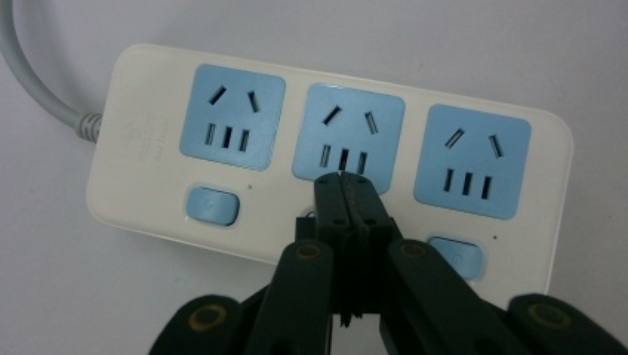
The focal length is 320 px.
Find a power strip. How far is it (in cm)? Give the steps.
Position in the image: (227, 129)
Edge pixels: (101, 128), (560, 216)
Size in pixels = √((560 − 101)² + (216 − 128)²) = 467 px
True size ≈ 16.4 cm
Distance from the camera = focal length × true size / size in pixels = 320 × 16.4 / 467 = 11.2 cm
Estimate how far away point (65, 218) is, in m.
0.15
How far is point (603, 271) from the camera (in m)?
0.13
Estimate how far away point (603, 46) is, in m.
0.13
